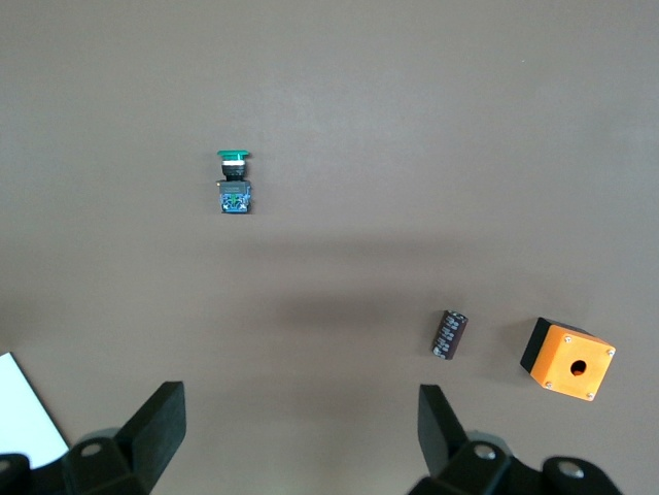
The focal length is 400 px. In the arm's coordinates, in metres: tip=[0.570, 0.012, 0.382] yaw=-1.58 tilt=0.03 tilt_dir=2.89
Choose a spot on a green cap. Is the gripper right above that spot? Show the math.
Green cap: at (230, 155)
Where the gripper would land: (323, 253)
Gap right in the image ≈ -0.112 m
Gap up in the image ≈ 0.129 m
Image right, in the arm's axes = (cos(yaw), sin(yaw)) = (cos(-1.58), sin(-1.58)) = (-0.009, -1.000)
Image up, in the arm's axes = (-sin(yaw), cos(yaw)) = (1.000, -0.009)
Move = gap right * image right + gap up * image up = -0.112 * (-0.009, -1.000) + 0.129 * (1.000, -0.009) = (0.130, 0.111) m
New position = tip + move = (0.570, 0.012) + (0.130, 0.111) = (0.700, 0.123) m
Distance to move = sqrt(0.130^2 + 0.111^2) = 0.171 m
Lined up (within 0.02 m)? 0.171 >= 0.02, so no
